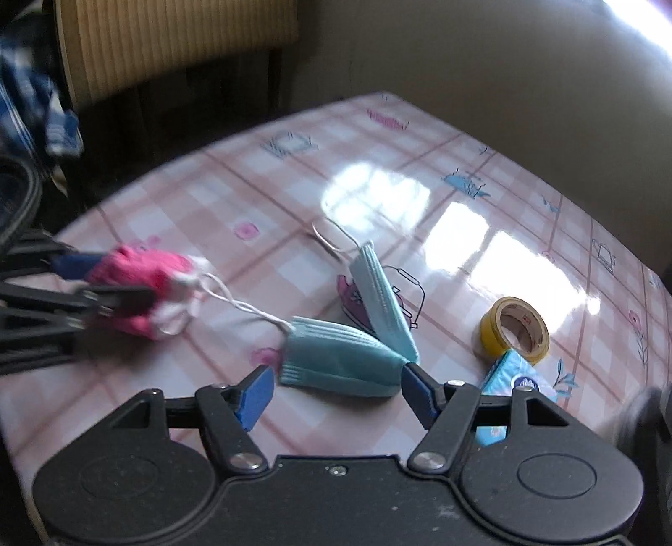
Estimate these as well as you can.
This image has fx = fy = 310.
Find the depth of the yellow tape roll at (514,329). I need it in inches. I'd estimate 8.7 in.
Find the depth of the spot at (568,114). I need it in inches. I'd estimate 24.9 in.
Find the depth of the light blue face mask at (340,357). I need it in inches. I'd estimate 6.4 in.
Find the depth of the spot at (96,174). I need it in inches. I'd estimate 33.7 in.
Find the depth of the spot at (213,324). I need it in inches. I'd estimate 7.4 in.
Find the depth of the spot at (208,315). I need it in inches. I'd estimate 7.5 in.
